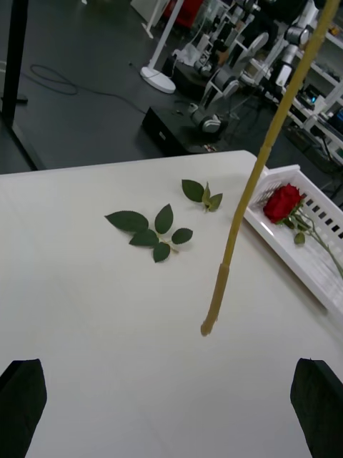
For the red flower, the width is 64 mm.
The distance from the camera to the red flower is 720 mm.
